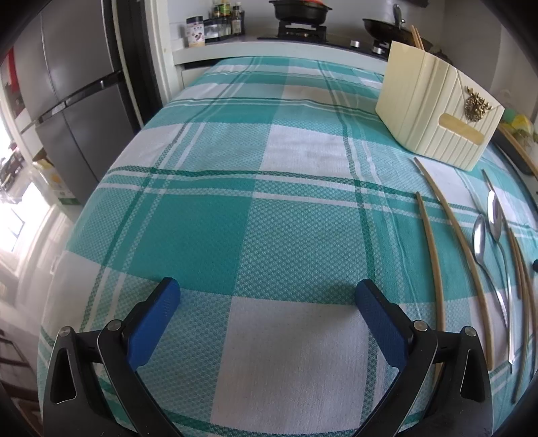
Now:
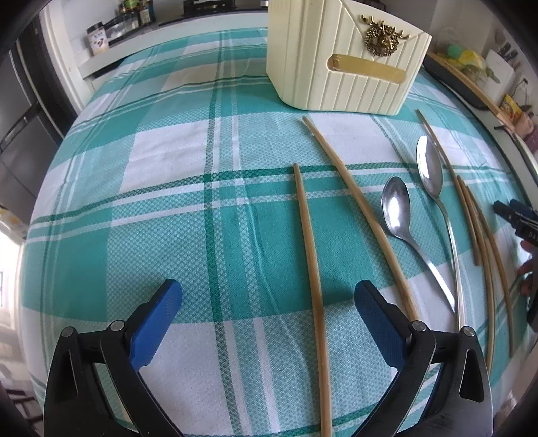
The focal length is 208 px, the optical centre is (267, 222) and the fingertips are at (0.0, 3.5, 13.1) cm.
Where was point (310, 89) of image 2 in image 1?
[421, 137]
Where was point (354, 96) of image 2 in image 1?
[448, 149]
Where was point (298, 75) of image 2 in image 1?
[416, 123]
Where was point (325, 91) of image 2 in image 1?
[431, 141]
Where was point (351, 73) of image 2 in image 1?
[451, 131]
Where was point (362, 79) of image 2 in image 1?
[457, 137]
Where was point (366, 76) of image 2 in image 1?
[459, 135]
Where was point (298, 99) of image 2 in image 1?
[410, 142]
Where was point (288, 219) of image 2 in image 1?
[417, 231]
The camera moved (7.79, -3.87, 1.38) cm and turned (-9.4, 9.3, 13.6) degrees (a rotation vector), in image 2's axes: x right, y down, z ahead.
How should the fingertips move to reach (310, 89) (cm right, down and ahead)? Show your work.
Same point in image 1: (421, 137)
Lens distortion: too large to triangulate
Estimated depth ≈ 16.4 cm
Right of the camera ≈ 4.0 cm
Down from the camera ≈ -12.5 cm
From the fingertips = (right, down, depth) - fingertips = (4.0, -12.5, 16.4) - (0.0, 3.5, 13.1) = (4.0, -16.0, 3.3) cm
Is that point where the fingertips would close? no
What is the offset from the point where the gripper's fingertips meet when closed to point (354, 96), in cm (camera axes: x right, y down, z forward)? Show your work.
Same point in image 1: (448, 149)
Lens distortion: too large to triangulate
Estimated depth ≈ 17.2 cm
Right of the camera ≈ 9.0 cm
Down from the camera ≈ -13.0 cm
From the fingertips = (right, down, depth) - fingertips = (9.0, -13.0, 17.2) - (0.0, 3.5, 13.1) = (9.0, -16.5, 4.1) cm
Is that point where the fingertips would close? no
